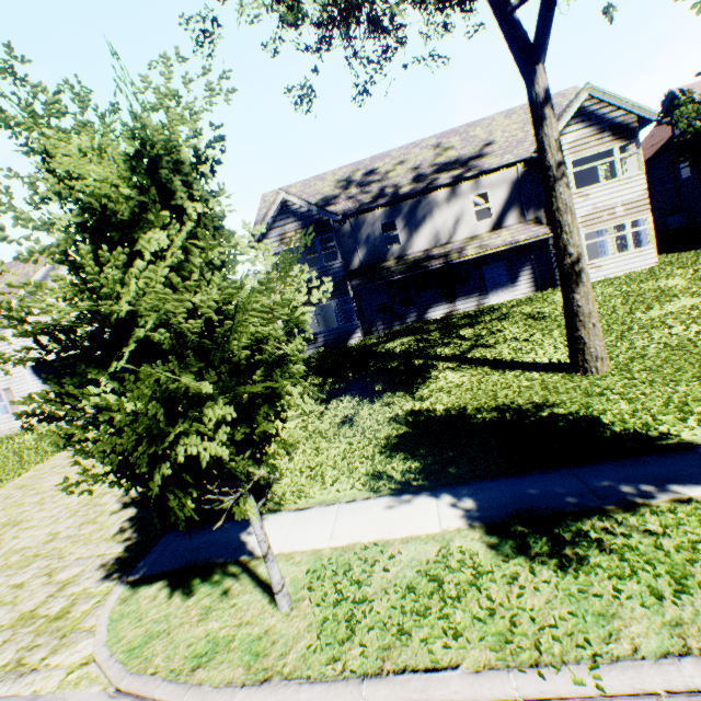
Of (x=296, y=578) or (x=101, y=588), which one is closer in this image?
(x=296, y=578)

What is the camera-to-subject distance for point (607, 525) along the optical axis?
444 cm

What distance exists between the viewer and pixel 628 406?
708cm

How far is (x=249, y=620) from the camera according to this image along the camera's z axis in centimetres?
446

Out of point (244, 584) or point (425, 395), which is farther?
point (425, 395)

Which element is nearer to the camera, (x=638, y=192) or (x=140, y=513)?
(x=140, y=513)

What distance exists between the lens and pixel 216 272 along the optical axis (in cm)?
347

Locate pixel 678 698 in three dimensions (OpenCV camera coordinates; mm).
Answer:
(2587, 2742, 2764)

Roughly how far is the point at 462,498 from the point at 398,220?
1688 cm

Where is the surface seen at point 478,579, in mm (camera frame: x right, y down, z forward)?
(1512, 2718, 4152)

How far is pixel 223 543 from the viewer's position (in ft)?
20.6

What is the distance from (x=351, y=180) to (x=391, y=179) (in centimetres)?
298

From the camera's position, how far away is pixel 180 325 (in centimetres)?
340

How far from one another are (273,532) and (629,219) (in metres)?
20.6

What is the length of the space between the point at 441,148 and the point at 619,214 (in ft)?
34.3

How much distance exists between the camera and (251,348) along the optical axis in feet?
14.4

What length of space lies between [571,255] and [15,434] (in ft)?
95.6

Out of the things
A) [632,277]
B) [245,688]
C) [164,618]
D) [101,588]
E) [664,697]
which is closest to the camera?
[664,697]

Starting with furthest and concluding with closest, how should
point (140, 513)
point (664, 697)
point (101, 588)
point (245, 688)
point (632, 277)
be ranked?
point (632, 277) > point (140, 513) > point (101, 588) > point (245, 688) > point (664, 697)

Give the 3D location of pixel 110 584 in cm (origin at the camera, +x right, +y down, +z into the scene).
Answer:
(-415, 403, 605)

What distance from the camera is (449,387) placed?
10227 millimetres

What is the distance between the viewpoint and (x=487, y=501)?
5516mm

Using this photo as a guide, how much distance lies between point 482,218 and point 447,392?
23.0 metres
